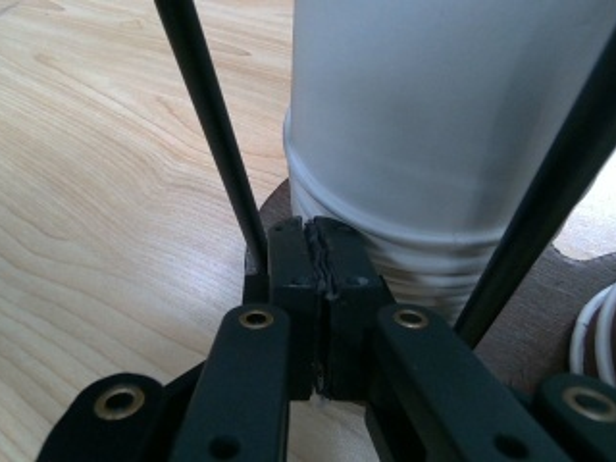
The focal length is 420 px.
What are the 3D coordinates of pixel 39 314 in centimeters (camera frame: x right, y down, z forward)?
(-10.7, 3.3, 15.7)

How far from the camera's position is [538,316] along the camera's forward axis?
135 millimetres

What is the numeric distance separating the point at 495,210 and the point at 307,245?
0.037 metres

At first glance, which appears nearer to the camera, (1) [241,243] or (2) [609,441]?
(2) [609,441]

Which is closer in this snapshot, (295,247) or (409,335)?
(409,335)

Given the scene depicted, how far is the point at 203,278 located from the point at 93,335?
1.82 inches

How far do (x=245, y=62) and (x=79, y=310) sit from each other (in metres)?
0.170

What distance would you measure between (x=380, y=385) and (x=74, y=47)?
30.9cm

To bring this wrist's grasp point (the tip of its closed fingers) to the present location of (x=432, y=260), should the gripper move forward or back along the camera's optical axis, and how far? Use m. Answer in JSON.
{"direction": "back", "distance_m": 0.024}

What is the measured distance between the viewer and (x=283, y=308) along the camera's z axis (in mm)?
77

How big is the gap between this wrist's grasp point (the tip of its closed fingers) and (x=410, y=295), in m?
0.029

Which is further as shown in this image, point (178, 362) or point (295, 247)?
point (178, 362)

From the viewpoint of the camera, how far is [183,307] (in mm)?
156

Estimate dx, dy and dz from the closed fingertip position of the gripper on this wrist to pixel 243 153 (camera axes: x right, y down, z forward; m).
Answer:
(-0.031, -0.047, 0.091)

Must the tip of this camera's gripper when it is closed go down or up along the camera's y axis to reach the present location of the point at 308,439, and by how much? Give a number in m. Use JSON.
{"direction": "down", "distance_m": 0.055}

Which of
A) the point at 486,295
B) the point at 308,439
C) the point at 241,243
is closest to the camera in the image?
the point at 486,295

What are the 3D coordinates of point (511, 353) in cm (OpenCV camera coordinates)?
(6.0, 3.6, 12.9)

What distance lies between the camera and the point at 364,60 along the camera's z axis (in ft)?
0.213

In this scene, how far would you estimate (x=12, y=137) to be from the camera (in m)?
0.222

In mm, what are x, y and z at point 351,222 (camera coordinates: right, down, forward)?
(9, -2, 91)

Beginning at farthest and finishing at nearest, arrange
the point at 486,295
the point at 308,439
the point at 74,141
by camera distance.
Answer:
1. the point at 74,141
2. the point at 308,439
3. the point at 486,295

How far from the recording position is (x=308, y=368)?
0.079 metres

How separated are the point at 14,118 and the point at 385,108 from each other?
254 mm

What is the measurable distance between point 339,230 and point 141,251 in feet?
0.370

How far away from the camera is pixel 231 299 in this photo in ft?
0.516

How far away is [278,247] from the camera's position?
0.090 m

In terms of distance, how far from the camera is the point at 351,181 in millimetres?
84
